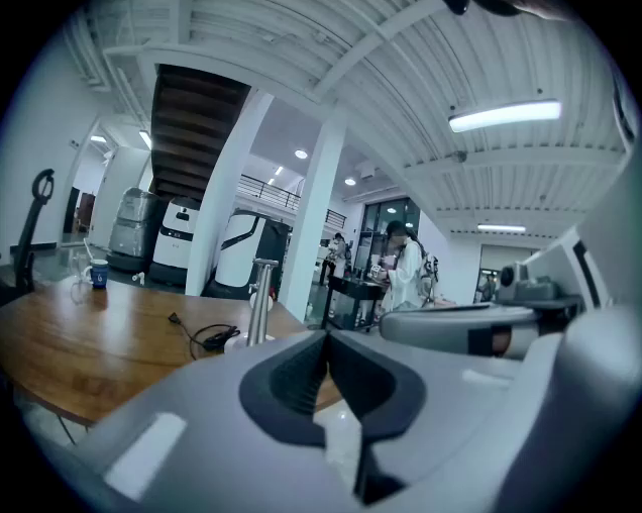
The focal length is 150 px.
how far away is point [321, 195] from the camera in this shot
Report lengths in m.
1.31 m
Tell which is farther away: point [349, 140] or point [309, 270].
point [349, 140]
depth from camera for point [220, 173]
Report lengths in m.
1.02 m
